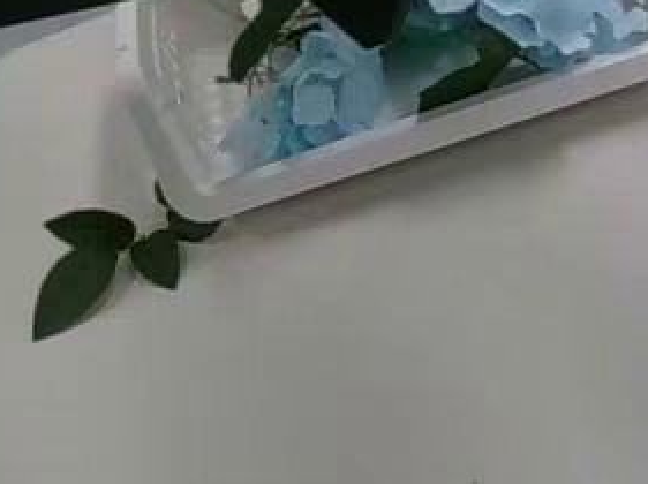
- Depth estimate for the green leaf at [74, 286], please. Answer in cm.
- 57.6 centimetres
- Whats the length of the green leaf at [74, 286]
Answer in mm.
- 65 millimetres
